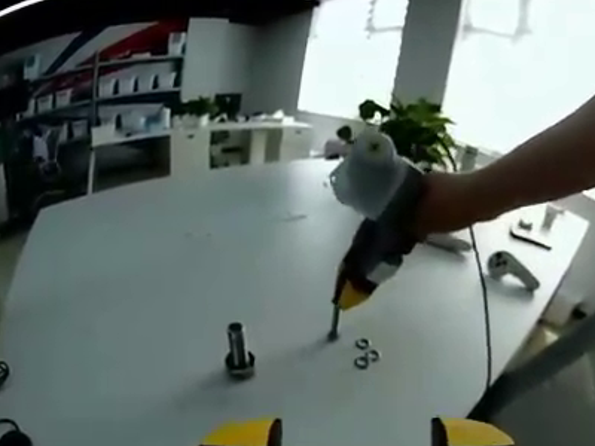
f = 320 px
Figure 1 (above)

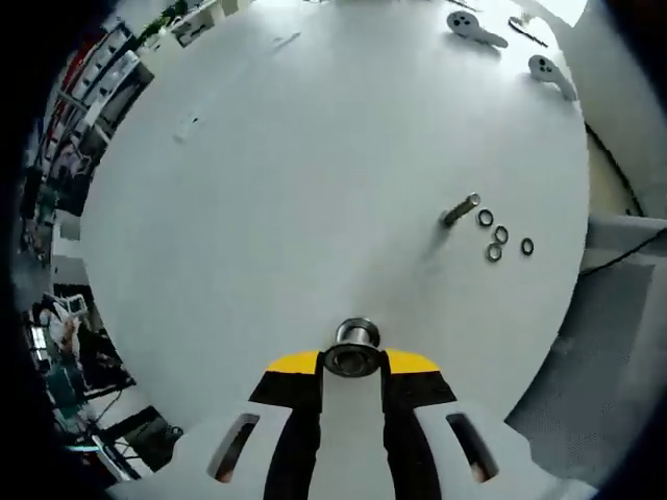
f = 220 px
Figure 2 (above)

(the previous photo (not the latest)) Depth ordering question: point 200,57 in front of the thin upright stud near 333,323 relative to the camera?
nope
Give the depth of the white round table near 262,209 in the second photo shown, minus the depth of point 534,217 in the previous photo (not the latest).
-88 cm
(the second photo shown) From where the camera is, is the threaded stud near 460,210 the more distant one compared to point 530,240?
nope
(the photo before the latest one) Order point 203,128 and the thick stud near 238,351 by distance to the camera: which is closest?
the thick stud near 238,351
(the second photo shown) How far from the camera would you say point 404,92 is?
20 cm
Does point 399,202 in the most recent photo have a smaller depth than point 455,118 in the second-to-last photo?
yep
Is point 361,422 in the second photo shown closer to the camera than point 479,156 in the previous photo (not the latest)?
yep
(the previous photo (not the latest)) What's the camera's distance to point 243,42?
489 cm
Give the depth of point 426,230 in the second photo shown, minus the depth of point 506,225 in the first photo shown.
-74 cm
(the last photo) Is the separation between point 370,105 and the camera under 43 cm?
yep
